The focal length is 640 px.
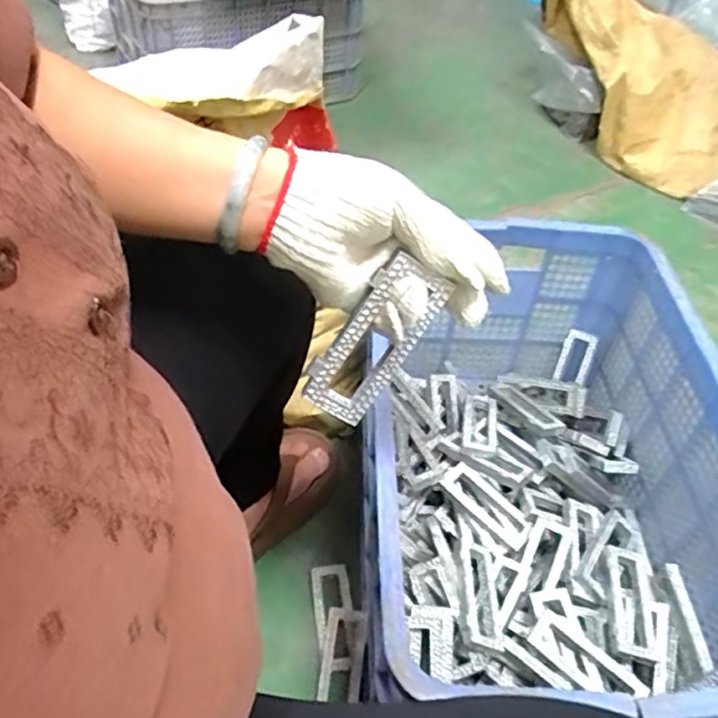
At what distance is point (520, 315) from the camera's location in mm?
858

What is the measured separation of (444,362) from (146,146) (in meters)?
0.624

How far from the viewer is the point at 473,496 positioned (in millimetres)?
758

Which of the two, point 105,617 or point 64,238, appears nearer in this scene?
point 105,617

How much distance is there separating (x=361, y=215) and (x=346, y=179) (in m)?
0.021

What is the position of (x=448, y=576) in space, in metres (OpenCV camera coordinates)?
(0.095, 0.228, 0.674)

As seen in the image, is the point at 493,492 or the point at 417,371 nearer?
the point at 493,492

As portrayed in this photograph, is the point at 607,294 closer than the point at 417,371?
Yes

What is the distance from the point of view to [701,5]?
1.836 meters

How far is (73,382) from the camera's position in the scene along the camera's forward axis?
0.598 ft

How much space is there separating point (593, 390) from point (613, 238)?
0.234 metres

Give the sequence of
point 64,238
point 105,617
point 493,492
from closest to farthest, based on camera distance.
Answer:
point 105,617
point 64,238
point 493,492

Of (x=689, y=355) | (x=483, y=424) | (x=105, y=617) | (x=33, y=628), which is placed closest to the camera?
(x=33, y=628)

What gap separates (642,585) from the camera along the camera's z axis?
0.685m

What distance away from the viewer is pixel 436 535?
74.5 centimetres

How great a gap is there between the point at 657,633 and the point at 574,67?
1.202 m

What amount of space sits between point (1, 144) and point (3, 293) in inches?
1.94

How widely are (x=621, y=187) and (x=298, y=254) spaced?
1.226 metres

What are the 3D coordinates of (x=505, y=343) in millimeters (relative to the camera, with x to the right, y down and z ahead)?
(206, -22, 891)

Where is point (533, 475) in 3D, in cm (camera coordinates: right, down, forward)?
(21.2, 14.1, 77.0)

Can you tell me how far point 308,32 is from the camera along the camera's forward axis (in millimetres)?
655

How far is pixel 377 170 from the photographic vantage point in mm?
346

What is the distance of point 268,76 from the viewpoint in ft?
2.036
